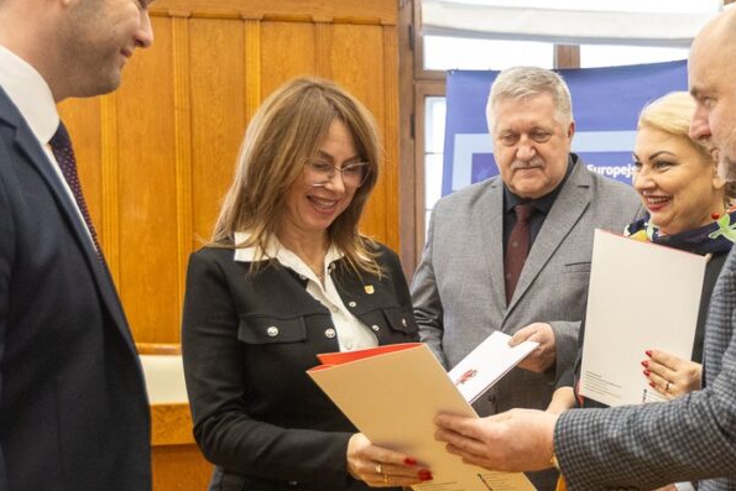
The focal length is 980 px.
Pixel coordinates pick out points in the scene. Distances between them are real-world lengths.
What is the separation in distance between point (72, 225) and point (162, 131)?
370 cm

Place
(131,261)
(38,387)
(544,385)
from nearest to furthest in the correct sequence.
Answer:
(38,387)
(544,385)
(131,261)

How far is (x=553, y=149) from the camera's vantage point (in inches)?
103

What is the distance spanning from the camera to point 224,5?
480 centimetres

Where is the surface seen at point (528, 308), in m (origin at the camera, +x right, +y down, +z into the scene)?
(0.41, 0.16, 2.51)

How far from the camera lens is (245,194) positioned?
77.3 inches

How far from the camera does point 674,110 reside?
84.8 inches

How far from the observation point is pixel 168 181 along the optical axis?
15.6ft

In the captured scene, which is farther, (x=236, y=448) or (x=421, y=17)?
(x=421, y=17)

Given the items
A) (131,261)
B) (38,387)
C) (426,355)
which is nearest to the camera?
(38,387)

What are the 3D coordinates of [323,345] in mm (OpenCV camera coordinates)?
(-85, 192, 1877)

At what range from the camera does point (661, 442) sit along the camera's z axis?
141 cm

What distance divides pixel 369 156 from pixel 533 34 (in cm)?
362

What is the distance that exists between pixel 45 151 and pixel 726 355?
3.15 ft

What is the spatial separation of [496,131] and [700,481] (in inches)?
52.5

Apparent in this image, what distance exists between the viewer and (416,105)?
17.8 ft

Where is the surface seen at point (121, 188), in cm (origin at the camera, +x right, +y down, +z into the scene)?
(-118, -27, 472)

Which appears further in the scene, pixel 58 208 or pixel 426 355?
pixel 426 355

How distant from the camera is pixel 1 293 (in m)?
1.03

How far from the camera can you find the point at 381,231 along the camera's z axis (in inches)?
192

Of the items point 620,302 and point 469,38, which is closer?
point 620,302

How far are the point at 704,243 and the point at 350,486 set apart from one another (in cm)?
89

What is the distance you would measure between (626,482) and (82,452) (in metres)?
0.79
